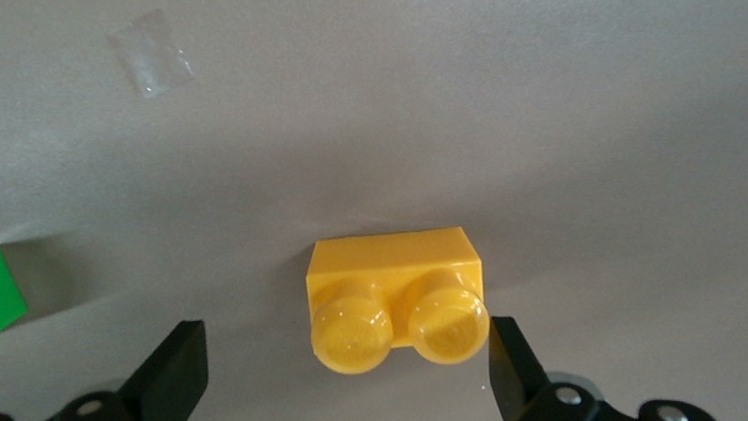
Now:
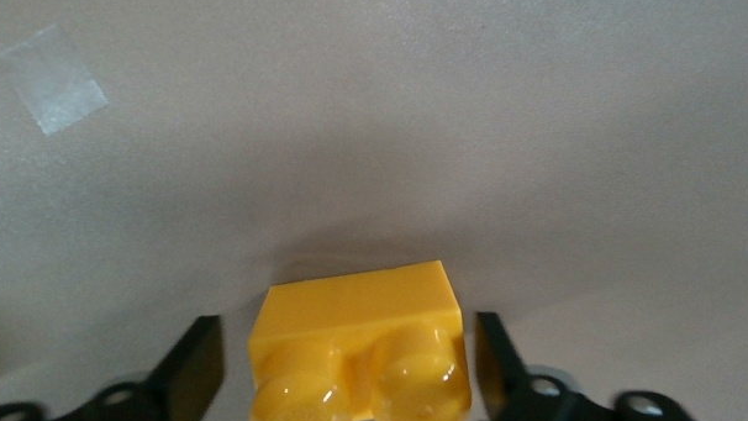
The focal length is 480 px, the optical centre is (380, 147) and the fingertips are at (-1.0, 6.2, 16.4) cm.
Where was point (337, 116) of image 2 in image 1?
[383, 100]
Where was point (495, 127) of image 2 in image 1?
[514, 117]
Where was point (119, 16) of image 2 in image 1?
[209, 5]
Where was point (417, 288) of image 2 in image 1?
[443, 244]
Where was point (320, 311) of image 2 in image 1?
[363, 258]
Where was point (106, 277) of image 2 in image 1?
[180, 224]
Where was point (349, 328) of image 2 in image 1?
[389, 269]
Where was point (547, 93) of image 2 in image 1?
[559, 90]
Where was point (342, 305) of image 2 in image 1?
[381, 254]
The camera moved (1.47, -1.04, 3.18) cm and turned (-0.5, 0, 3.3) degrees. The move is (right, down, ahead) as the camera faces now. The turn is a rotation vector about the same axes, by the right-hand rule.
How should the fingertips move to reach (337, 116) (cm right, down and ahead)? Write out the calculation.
Match in image 1: (383, 100)
Lens distortion: small
Without the rotation = (383, 100) rotated by (0.5, 0, -3.3) degrees = (380, 96)
Disparity in x = 380 - 337 = 43 px
Pixels from centre = 380 - 380 = 0 px
Depth = (focal length · move right - pixels from centre · move ahead) / disparity = (480 · 1.47 - 0 · 3.18) / 43 = (705.6 - 0) / 43 = 705.6 / 43 = 16.4 cm
Right of the camera = (x - centre x) · depth / focal length = (337 - 380) · 16.4 / 480 = -1.5 cm
Down from the camera = (y - centre y) · depth / focal length = (116 - 147) · 16.4 / 480 = -1.1 cm
Offset = (right, down, depth) - fingertips = (-1.5, -1.1, 16.4) - (-1.0, 6.2, 16.4) = (-0.5, -7.3, 0.0) cm
Between the fingers? no
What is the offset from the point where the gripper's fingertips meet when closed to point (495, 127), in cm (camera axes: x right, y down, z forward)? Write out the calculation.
Match in image 1: (514, 117)
Lens distortion: small
Without the rotation = (514, 117) rotated by (0.5, 0, -3.3) degrees = (512, 105)
Disparity in y = 105 - 127 = -22 px
Pixels from centre = 105 - 147 = -42 px
Depth = (focal length · move down - pixels from centre · move ahead) / disparity = (480 · (-1.04) - (-42) · 3.18) / (-22) = (-499.2 - (-133.56)) / (-22) = -365.64 / (-22) = 16.6 cm
Right of the camera = (x - centre x) · depth / focal length = (495 - 380) · 16.6 / 480 = 4.0 cm
Down from the camera = (y - centre y) · depth / focal length = (127 - 147) · 16.6 / 480 = -0.7 cm
Offset = (right, down, depth) - fingertips = (4.0, -0.7, 16.6) - (-1.0, 6.2, 16.4) = (5.0, -6.9, 0.2) cm
Between the fingers? no
